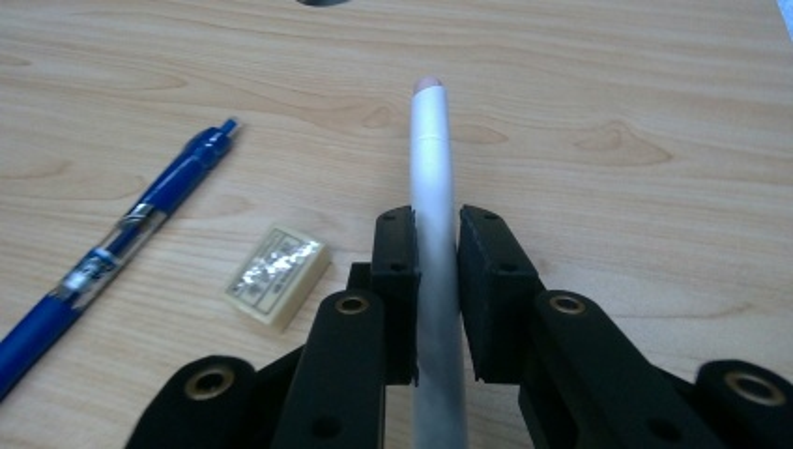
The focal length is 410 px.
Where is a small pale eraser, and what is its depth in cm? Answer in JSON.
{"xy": [277, 274], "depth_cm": 13.4}
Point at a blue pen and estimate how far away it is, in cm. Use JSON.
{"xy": [113, 257], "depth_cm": 14.6}
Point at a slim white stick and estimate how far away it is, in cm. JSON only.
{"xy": [431, 159], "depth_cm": 12.3}
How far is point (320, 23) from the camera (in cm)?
23.0
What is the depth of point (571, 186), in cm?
16.2
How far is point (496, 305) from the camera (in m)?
0.07
